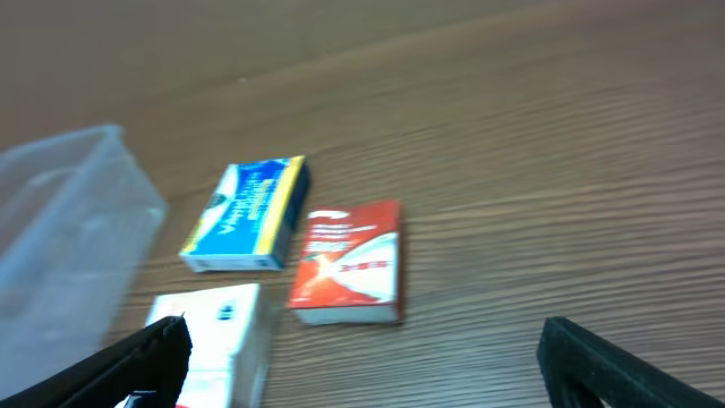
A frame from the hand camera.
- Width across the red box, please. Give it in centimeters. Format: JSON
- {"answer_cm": 7.1}
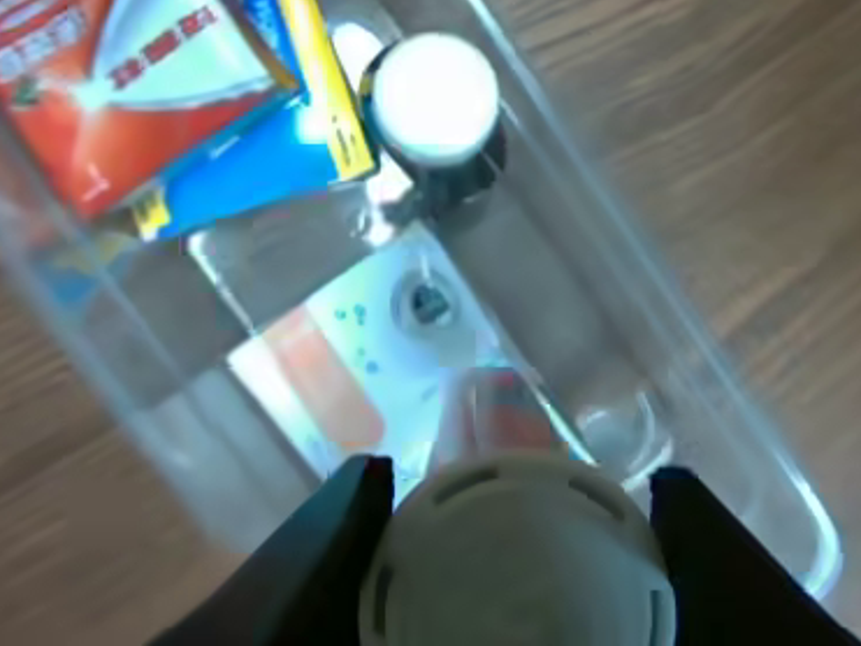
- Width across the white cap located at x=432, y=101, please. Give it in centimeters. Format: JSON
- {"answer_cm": 2.9}
